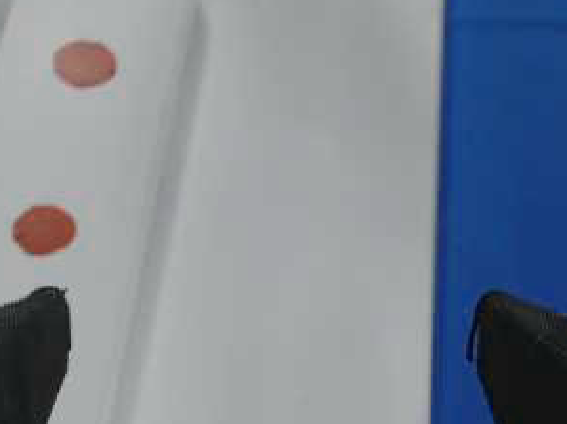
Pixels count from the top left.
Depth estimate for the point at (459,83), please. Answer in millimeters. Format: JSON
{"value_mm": 402}

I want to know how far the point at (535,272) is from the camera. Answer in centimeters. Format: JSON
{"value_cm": 36.1}

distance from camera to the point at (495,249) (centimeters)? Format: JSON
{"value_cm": 36.5}

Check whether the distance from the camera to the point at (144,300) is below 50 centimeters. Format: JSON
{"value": true}

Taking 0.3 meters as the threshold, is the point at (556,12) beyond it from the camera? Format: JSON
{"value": true}

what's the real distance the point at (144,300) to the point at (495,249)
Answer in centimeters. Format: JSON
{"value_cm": 10.7}

